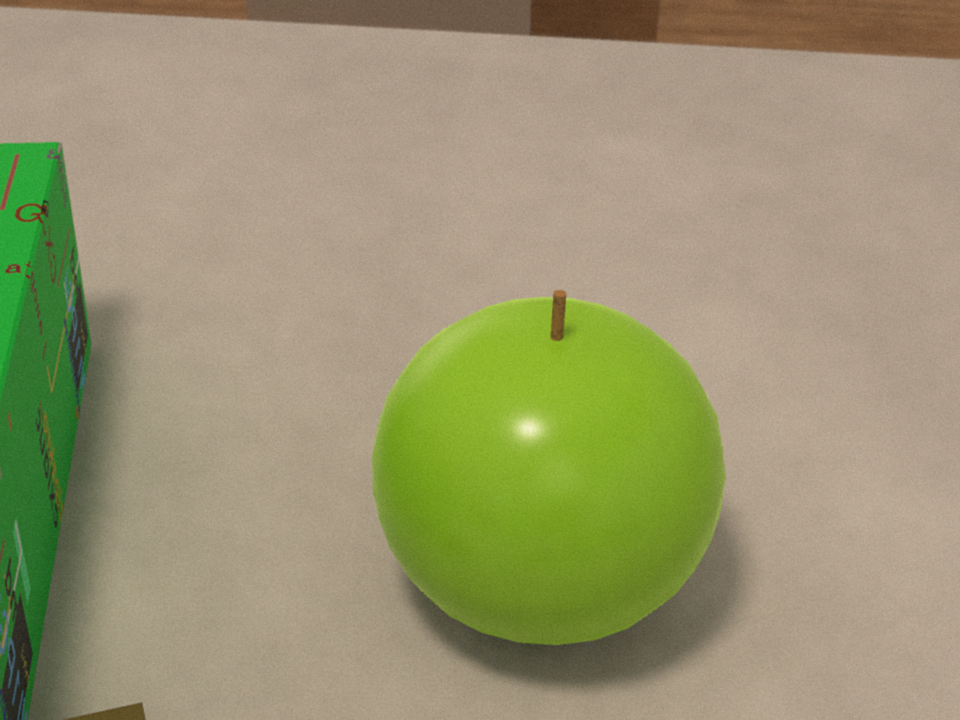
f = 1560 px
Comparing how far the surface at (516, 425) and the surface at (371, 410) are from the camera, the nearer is the surface at (516, 425).
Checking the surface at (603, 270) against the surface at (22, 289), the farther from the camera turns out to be the surface at (603, 270).
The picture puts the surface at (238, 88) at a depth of twenty-one inches.
